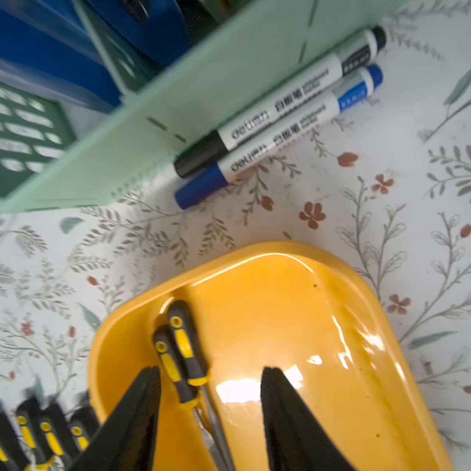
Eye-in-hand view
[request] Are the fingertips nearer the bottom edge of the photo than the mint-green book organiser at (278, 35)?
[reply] yes
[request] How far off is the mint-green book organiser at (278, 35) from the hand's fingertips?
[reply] 13.3 centimetres
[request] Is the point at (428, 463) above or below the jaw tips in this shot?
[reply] below
